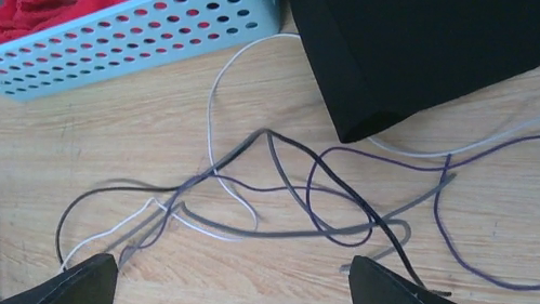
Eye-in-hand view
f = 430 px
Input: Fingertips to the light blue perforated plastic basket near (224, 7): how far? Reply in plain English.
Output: From the end effector fingertips to the light blue perforated plastic basket it is 19.5 centimeters.
